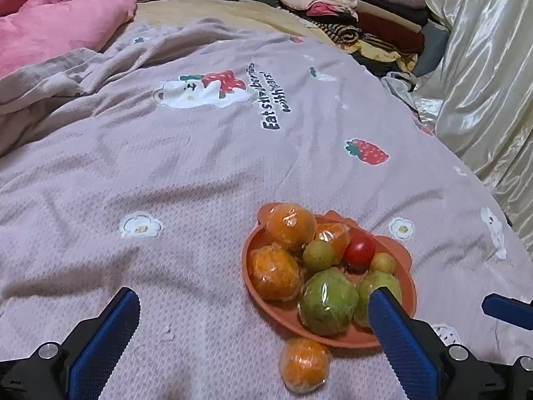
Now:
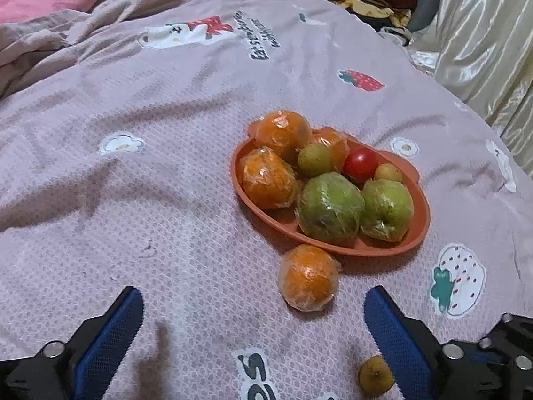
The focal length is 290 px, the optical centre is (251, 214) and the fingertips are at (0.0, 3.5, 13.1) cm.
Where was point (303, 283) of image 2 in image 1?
[300, 373]
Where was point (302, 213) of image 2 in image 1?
[303, 309]
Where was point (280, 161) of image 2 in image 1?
[287, 257]
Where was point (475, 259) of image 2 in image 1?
[456, 335]
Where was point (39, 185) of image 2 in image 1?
[65, 266]
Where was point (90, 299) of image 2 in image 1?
[119, 376]
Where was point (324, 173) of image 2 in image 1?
[325, 271]
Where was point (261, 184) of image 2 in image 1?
[269, 282]
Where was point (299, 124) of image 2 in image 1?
[306, 222]
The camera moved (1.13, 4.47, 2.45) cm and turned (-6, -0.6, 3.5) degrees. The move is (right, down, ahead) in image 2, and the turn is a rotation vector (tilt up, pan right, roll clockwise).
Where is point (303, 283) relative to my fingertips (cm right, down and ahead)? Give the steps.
In image 1: (300, 373)
Lens distortion: too large to triangulate
Estimated depth: about 14.5 cm
Right of the camera: about 2.7 cm
Down from the camera: about 3.6 cm
Offset = (right, down, depth) - fingertips = (2.7, 3.6, 14.5) - (0.0, 3.5, 13.1) = (2.7, 0.1, 1.4) cm
Between the fingers? maybe
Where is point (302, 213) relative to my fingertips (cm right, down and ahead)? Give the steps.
In image 1: (303, 309)
Lens distortion: too large to triangulate
Estimated depth: about 17.7 cm
Right of the camera = (x - centre x) * depth / focal length = (302 - 251) * 17.7 / 290 = 3.1 cm
Down from the camera = (y - centre y) * depth / focal length = (213 - 214) * 17.7 / 290 = -0.1 cm
Offset = (right, down, depth) - fingertips = (3.1, -0.1, 17.7) - (0.0, 3.5, 13.1) = (3.1, -3.6, 4.6) cm
Between the fingers? no
